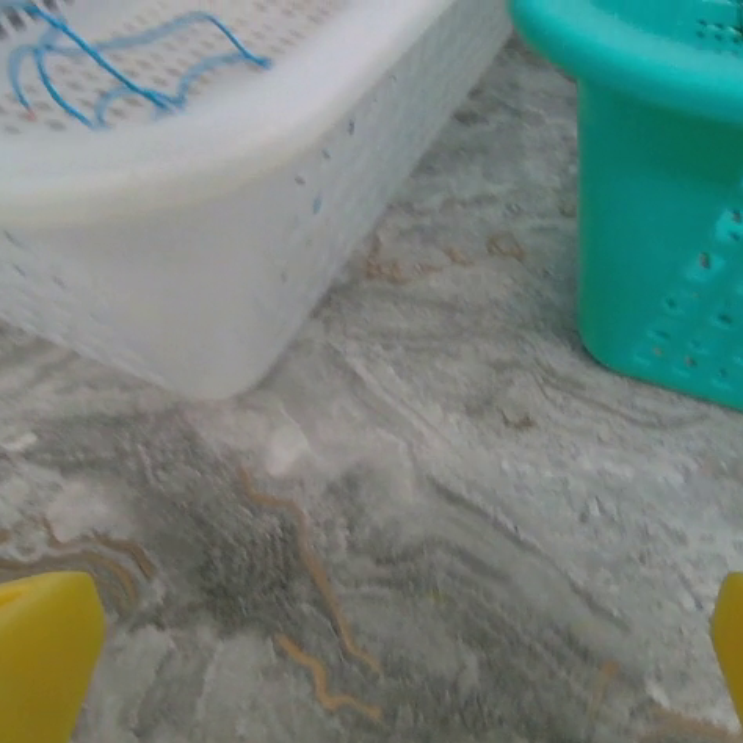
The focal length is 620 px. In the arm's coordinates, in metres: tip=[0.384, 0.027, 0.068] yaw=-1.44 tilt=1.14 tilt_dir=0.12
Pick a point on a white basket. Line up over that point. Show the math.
White basket: at (166, 246)
Going straight down, the gripper lands at: (397, 689)
Error right in the picture ≈ -0.040 m
Error up in the picture ≈ 0.049 m
Picture right, in the arm's axes = (cos(yaw), sin(yaw)) = (cos(-1.44), sin(-1.44)) = (0.130, -0.991)
Picture up, in the arm's axes = (-sin(yaw), cos(yaw)) = (0.991, 0.130)
Move = error right × picture right + error up × picture up = -0.040 × (0.130, -0.991) + 0.049 × (0.991, 0.130) = (0.043, 0.046) m
New position = tip + move = (0.384, 0.027) + (0.043, 0.046) = (0.427, 0.073) m
Length of the move = √(0.043² + 0.046²) = 0.063 m
Lined up already (within 0.02 m)? 0.063 ≥ 0.02, so no
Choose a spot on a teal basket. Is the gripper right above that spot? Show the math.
Teal basket: at (735, 118)
Going straight down, the gripper lands at: (397, 689)
Error right in the picture ≈ 0.045 m
Error up in the picture ≈ 0.051 m
Picture right, in the arm's axes = (cos(yaw), sin(yaw)) = (cos(-1.44), sin(-1.44)) = (0.130, -0.991)
Picture up, in the arm's axes = (-sin(yaw), cos(yaw)) = (0.991, 0.130)
Move = error right × picture right + error up × picture up = 0.045 × (0.130, -0.991) + 0.051 × (0.991, 0.130) = (0.056, -0.038) m
New position = tip + move = (0.384, 0.027) + (0.056, -0.038) = (0.440, -0.011) m
Length of the move = √(0.056² + (-0.038)²) = 0.068 m
Lined up (within 0.02 m)? 0.068 ≥ 0.02, so no
